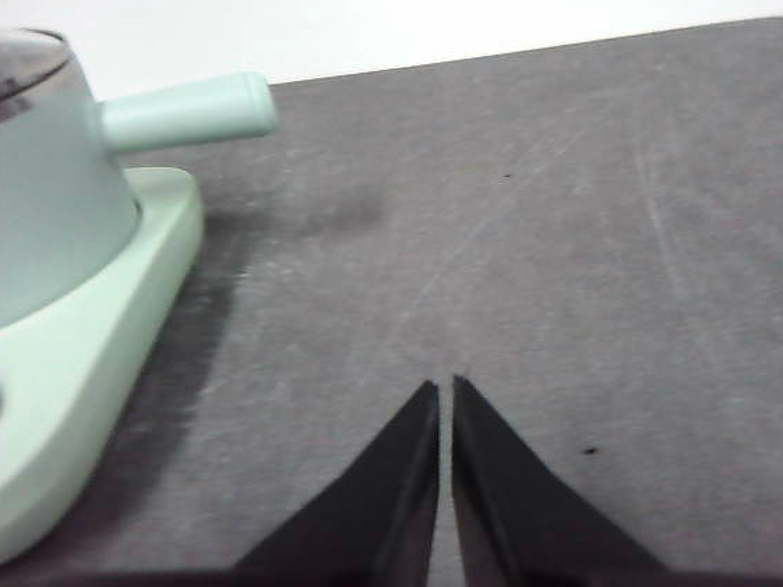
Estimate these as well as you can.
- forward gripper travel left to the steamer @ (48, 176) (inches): 6.3
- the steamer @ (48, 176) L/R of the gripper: left
